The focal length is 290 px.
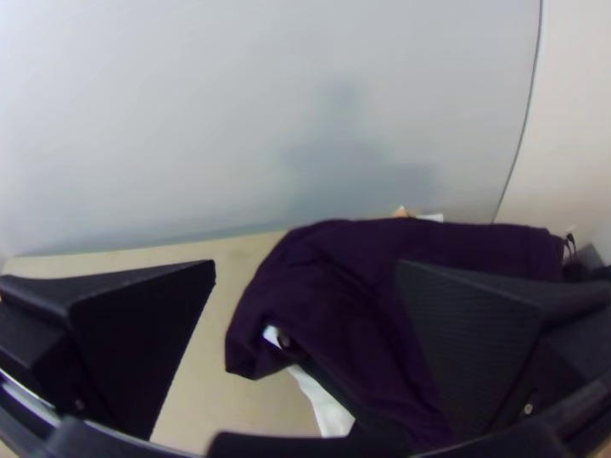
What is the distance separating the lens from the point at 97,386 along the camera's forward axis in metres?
0.05

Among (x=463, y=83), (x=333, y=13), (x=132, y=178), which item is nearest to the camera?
(x=333, y=13)

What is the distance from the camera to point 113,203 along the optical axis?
491 millimetres

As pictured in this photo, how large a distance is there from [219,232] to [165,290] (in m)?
0.52

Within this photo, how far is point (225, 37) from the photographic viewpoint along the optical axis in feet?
1.02

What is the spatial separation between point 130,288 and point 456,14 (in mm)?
482

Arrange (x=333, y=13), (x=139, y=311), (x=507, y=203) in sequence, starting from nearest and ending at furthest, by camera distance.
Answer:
(x=139, y=311)
(x=333, y=13)
(x=507, y=203)

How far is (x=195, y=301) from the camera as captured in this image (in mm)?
90

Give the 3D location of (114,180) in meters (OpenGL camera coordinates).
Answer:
(-0.355, 0.080, -0.454)

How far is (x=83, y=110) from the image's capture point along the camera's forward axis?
13.50 inches

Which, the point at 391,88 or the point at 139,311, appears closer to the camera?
the point at 139,311

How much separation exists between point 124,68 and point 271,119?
0.24m

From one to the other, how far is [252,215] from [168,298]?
18.99 inches

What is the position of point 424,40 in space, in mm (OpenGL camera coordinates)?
(175, 269, -332)

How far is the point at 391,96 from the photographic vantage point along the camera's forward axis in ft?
1.31

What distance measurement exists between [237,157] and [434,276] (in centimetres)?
42.3

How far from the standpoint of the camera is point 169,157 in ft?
1.43

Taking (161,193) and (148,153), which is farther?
(161,193)

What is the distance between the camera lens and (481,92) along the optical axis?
0.40 metres

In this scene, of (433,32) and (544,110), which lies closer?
(433,32)

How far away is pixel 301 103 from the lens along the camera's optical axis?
39.6cm

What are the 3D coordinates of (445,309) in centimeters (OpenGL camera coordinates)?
(3.9, -2.4, -7.5)

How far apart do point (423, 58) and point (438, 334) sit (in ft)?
1.37
